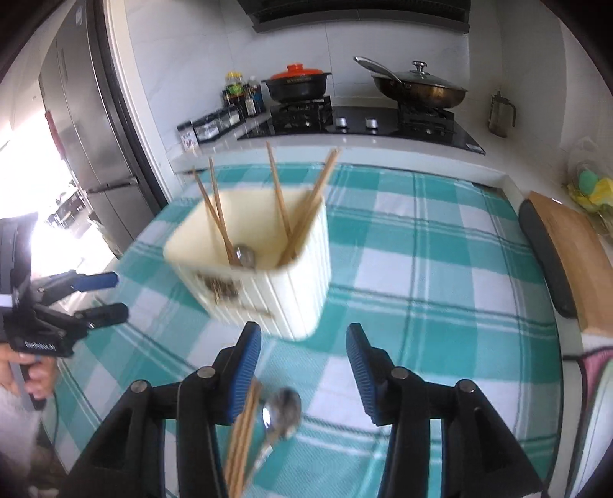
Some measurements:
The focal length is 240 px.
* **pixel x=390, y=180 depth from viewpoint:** 47 cm.
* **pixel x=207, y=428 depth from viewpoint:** 5 cm.
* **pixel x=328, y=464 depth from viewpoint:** 17 cm.
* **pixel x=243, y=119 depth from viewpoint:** 87 cm.
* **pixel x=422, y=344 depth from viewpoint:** 24 cm.
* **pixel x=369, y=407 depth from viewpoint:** 7 cm.
